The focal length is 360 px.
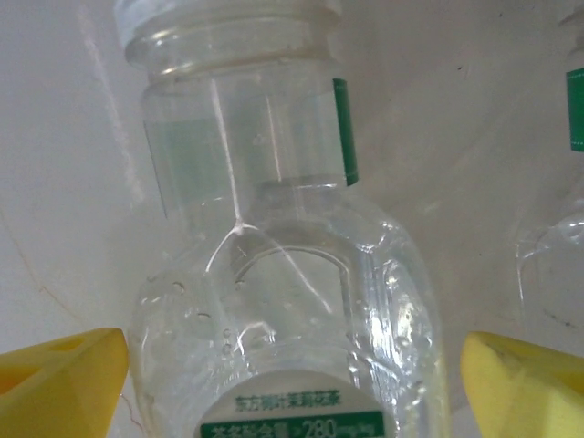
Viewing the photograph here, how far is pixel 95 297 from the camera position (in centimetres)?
10.8

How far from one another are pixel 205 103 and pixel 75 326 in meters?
0.081

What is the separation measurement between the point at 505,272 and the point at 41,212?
0.466 ft

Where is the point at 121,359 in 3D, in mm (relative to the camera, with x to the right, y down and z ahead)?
(-44, 36, 92)

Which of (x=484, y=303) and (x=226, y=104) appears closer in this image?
(x=226, y=104)

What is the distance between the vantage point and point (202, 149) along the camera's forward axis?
8.7 cm

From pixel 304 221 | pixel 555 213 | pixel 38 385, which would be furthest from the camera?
pixel 555 213

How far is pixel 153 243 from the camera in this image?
105mm

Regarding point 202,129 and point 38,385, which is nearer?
point 38,385

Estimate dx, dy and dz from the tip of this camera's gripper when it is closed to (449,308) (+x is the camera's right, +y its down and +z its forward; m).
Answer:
(0.050, -0.005, 0.022)

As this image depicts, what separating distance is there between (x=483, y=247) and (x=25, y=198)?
0.137 metres

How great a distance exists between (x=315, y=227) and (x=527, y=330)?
0.090m

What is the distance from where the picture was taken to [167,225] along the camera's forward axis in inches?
4.08

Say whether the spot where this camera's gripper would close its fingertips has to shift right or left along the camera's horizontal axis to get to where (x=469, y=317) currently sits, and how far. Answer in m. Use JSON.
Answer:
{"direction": "right", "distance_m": 0.058}

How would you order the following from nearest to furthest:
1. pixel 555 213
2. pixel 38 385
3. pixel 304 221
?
1. pixel 38 385
2. pixel 304 221
3. pixel 555 213

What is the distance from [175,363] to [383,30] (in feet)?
0.326

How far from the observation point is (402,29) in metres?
0.095

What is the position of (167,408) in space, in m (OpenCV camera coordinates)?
(-0.029, 0.045, 0.084)

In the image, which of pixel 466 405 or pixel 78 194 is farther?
pixel 466 405

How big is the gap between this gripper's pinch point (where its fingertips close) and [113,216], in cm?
6.3

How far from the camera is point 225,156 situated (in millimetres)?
85

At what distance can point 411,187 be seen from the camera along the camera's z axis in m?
0.105

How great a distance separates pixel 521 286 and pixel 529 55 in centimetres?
7.0

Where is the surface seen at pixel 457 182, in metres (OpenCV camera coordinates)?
(0.050, -0.011, 0.106)

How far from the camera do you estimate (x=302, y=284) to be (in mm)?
81

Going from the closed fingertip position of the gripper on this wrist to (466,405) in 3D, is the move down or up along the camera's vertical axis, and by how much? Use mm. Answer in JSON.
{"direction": "down", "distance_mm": 33}

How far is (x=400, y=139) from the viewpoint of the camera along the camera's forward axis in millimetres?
101
